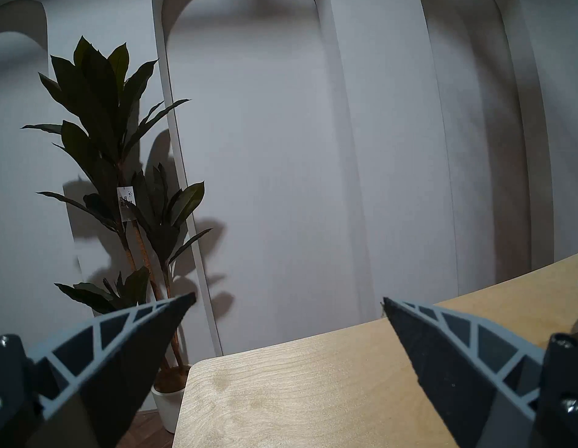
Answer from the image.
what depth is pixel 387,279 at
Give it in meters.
~1.47 m
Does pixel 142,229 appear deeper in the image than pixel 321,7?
nope
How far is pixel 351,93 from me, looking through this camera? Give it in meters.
~1.33 m
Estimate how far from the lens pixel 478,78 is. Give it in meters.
~1.63 m
